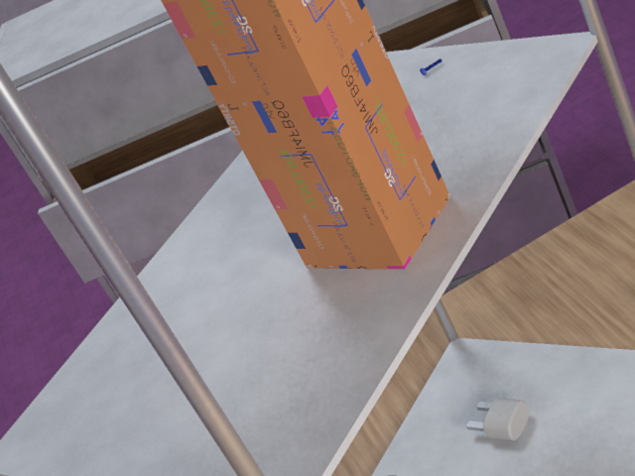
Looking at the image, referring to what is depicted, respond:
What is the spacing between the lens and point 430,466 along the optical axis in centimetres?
104.8

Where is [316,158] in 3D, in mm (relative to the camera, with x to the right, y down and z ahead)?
(-1, -44, 701)

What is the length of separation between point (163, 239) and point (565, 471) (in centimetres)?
116.0

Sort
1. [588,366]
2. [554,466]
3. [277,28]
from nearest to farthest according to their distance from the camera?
[277,28] < [554,466] < [588,366]

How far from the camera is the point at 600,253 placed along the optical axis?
1.182 metres

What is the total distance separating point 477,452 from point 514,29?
237.6 centimetres

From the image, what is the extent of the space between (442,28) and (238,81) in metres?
1.553

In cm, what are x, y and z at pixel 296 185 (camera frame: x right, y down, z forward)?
(-1.2, -3.0, 72.6)

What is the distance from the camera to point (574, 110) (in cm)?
284.4

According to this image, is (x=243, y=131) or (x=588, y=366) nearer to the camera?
(x=243, y=131)

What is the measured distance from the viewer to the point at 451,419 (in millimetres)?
1081

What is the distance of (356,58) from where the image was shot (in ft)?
2.273

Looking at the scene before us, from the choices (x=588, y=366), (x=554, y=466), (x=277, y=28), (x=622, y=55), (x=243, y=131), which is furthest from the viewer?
(x=622, y=55)

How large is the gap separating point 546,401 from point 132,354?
41.2 centimetres

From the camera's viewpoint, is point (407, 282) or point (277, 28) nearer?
point (277, 28)

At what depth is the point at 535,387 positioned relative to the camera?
107.0 cm

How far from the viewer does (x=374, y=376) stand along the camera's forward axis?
0.667 m

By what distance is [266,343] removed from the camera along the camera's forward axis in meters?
0.731

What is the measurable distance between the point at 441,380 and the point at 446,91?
0.339 meters

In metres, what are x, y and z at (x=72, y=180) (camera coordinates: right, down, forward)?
(-0.095, -0.022, 0.491)

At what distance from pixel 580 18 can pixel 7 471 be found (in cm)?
266.3

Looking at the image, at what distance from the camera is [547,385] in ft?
3.496
